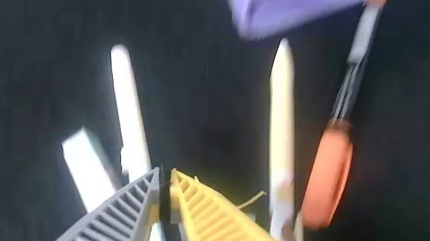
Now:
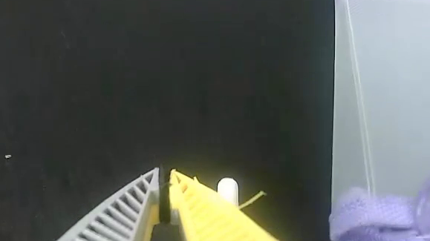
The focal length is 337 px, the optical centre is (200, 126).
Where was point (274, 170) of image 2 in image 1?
[166, 70]
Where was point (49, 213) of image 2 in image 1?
[4, 179]
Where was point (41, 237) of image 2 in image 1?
[4, 199]
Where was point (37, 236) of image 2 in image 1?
[1, 199]
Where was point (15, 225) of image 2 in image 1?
out of view
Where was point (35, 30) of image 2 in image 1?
out of view
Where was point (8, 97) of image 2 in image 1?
out of view
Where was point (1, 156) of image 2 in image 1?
out of view
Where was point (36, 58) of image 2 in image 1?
out of view
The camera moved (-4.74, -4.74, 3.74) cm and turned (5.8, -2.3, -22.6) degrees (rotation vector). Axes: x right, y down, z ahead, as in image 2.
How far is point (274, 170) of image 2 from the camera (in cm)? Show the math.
In image 1: (166, 70)
Lens distortion: small
Corrected for the turn = (166, 70) rotated by (-5.8, 2.3, 22.6) degrees = (197, 98)
Disparity in x = 197 − 274 = -77 px
Pixels from centre = 197 − 200 = -3 px
Depth = (focal length × move right − pixels from centre × move ahead) ÷ disparity = (337 × (-4.74) − (-3) × 3.74) ÷ (-77) = (-1597.38 − (-11.22)) ÷ (-77) = -1586.16 ÷ (-77) = 20.6 cm
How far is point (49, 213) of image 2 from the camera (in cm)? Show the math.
In image 1: (4, 179)
Lens distortion: small
Corrected for the turn = (4, 179) rotated by (-5.8, 2.3, 22.6) degrees = (8, 136)
Disparity in y = 136 − 213 = -77 px
Pixels from centre = 136 − 126 = 10 px
Depth = (focal length × move down − pixels from centre × move ahead) ÷ disparity = (337 × (-4.74) − 10 × 3.74) ÷ (-77) = (-1597.38 − 37.4) ÷ (-77) = -1634.78 ÷ (-77) = 21.2 cm
